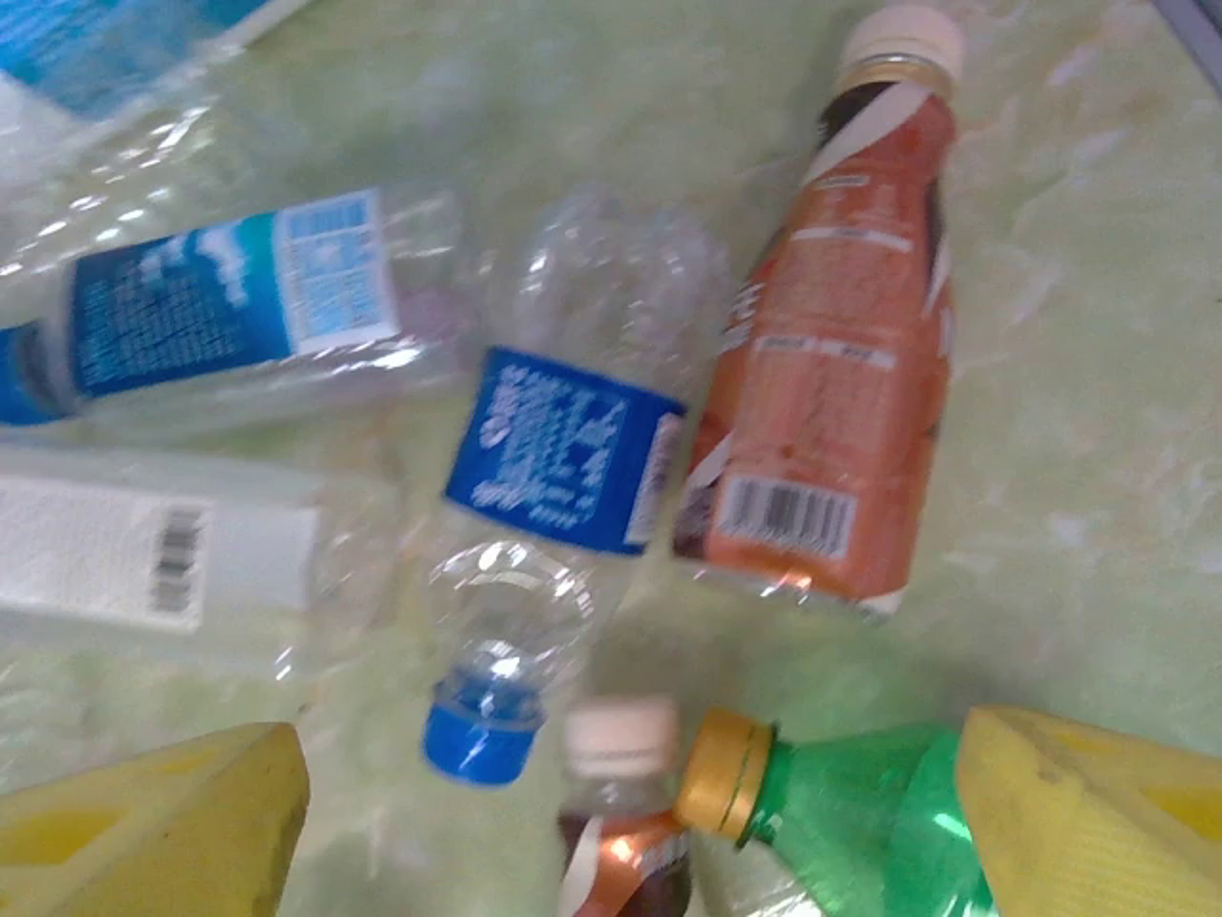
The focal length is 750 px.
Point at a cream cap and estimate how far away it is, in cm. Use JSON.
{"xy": [905, 37], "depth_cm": 19.7}
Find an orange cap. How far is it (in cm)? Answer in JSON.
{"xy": [726, 774], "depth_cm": 18.2}
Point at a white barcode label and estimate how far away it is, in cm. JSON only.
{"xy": [153, 545], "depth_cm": 18.9}
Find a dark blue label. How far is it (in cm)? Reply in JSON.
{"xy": [209, 306], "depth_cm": 19.4}
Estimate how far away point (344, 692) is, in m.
0.239
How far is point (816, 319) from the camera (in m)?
0.173
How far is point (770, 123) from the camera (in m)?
0.233
